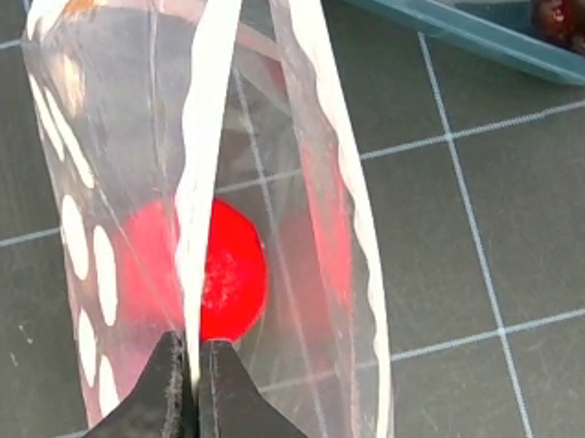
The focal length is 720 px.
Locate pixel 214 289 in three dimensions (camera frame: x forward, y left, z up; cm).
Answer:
(31.5, 3.5, -3.1)

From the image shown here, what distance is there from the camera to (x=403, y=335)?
15.19 inches

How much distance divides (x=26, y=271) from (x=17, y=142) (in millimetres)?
71

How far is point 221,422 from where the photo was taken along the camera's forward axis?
95 millimetres

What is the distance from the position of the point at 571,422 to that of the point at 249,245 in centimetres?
19.9

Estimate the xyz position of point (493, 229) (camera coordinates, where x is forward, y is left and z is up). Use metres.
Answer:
(0.399, -0.106, -0.006)

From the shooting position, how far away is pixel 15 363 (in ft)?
1.193

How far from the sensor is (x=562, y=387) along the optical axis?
390 mm

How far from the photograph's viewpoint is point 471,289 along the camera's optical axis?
15.48 inches

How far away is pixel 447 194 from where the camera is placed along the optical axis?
400 mm

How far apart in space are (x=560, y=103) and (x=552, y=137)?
1.9cm

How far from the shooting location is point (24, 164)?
38.0 centimetres

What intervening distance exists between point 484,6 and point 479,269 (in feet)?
0.477

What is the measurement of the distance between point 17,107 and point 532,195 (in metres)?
0.283

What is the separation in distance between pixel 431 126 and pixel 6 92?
9.14 inches

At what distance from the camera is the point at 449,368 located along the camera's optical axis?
0.386 meters

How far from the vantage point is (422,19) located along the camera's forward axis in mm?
334

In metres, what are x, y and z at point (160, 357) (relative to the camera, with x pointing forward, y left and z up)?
(0.127, 0.024, -0.025)
